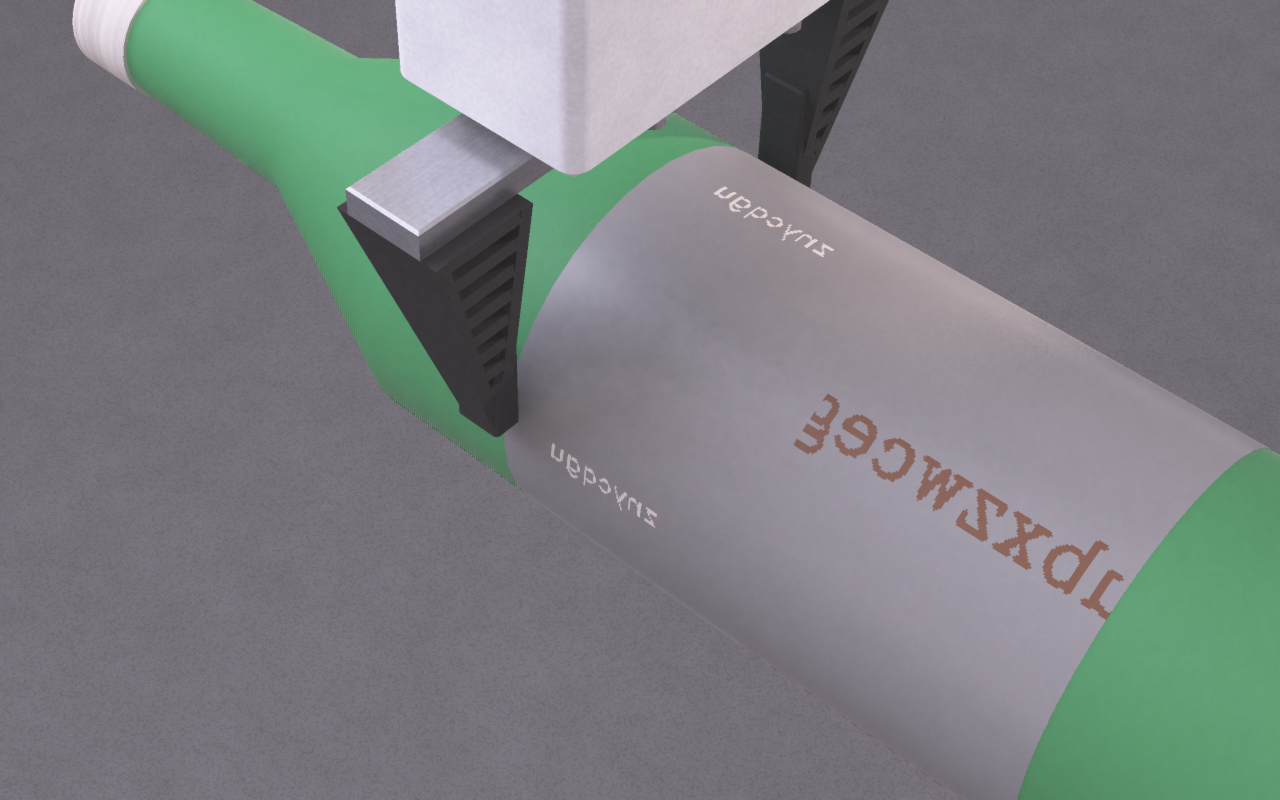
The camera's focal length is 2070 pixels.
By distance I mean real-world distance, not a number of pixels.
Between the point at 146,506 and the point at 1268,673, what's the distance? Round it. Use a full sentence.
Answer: Between the point at 146,506 and the point at 1268,673, the distance is 164 cm.
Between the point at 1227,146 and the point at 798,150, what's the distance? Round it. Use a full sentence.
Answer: Between the point at 1227,146 and the point at 798,150, the distance is 194 cm.
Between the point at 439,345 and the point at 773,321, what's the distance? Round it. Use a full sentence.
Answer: Between the point at 439,345 and the point at 773,321, the distance is 5 cm.
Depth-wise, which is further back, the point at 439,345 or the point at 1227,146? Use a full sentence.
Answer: Of the point at 439,345 and the point at 1227,146, the one farther from the camera is the point at 1227,146.
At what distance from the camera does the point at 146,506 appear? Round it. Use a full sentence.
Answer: Relative to the camera, the point at 146,506 sits at a depth of 185 cm.
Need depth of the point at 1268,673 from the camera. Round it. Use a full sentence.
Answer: The distance from the camera to the point at 1268,673 comes out to 30 cm.
